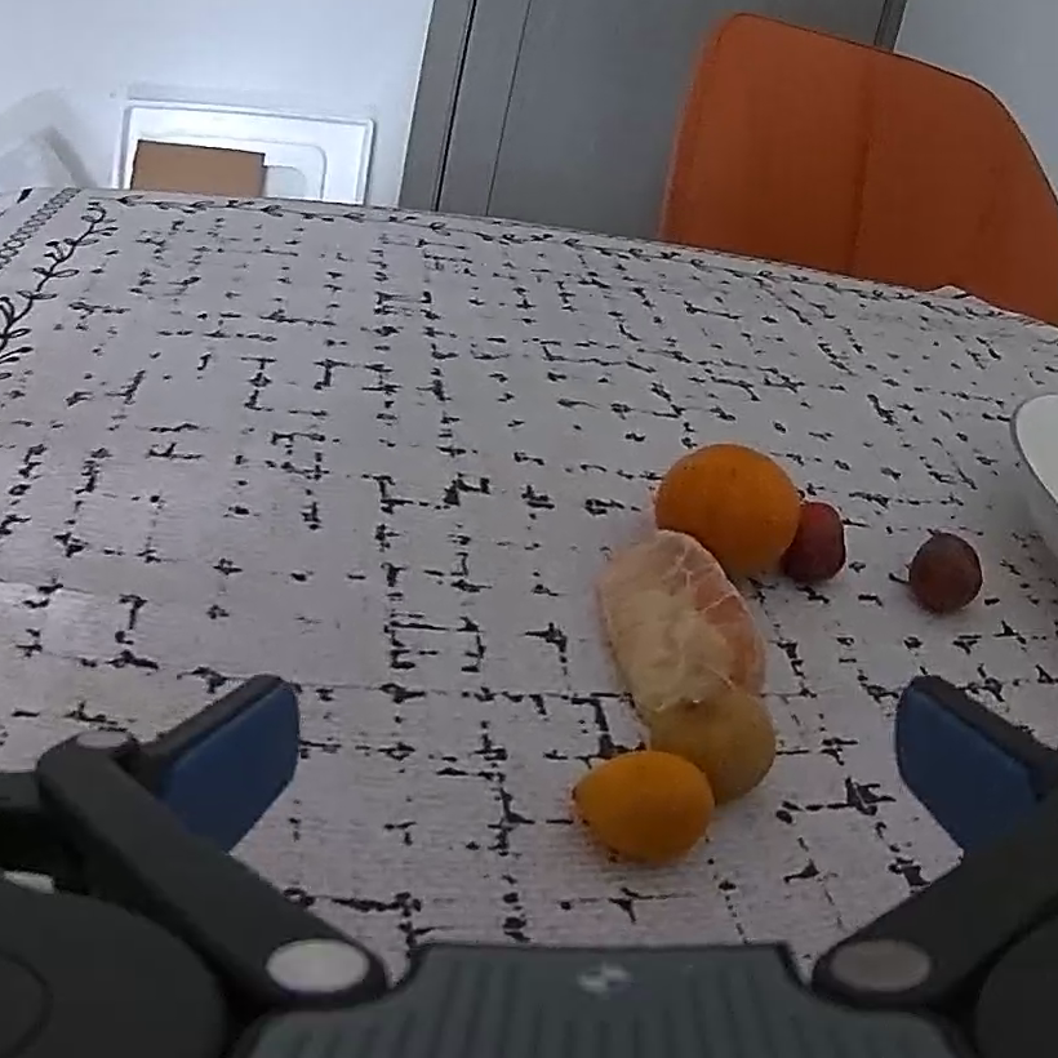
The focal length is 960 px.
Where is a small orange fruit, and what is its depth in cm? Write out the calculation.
Pixel: (644, 803)
Endpoints: (584, 830), (709, 788)
Size in pixels = √((709 − 584)² + (830 − 788)²) = 132 px
Real size ≈ 2.7 cm
Depth = focal length × real size ÷ size in pixels = 960 × 2.7 ÷ 132 = 19.6 cm
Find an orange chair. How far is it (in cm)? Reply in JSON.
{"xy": [863, 170], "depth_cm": 89.1}
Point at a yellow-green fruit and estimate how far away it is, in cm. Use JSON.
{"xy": [718, 742], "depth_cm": 20.2}
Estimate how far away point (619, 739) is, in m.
0.22
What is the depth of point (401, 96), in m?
1.63
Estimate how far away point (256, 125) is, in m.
1.57
